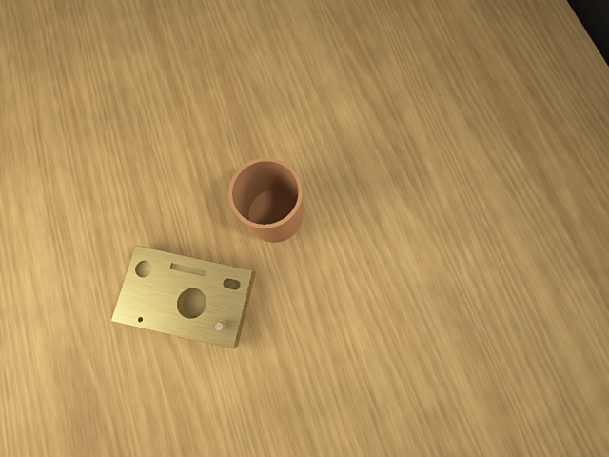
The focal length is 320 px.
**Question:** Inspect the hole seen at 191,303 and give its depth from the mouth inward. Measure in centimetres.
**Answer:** 1.8

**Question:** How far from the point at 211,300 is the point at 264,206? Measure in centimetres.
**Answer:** 12.5

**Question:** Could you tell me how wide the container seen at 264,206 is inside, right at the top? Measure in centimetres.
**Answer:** 6.4

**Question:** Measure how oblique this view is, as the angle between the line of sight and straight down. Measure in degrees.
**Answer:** 12

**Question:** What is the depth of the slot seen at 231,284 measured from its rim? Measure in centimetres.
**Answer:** 2.0

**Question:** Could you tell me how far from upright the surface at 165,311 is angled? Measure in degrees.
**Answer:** 90

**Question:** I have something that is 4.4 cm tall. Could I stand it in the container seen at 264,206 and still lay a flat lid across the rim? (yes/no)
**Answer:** Yes.

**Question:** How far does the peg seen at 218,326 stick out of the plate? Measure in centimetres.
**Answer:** 1.1

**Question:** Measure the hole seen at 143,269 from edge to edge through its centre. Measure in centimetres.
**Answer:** 1.9

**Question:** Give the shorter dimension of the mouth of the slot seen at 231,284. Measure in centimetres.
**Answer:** 1.1

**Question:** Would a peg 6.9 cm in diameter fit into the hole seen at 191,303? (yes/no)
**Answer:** No.

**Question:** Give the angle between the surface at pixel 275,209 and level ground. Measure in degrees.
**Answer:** 0

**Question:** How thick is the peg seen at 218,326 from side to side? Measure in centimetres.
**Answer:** 0.8

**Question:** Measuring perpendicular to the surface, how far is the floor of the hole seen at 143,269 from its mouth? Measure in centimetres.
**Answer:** 0.6

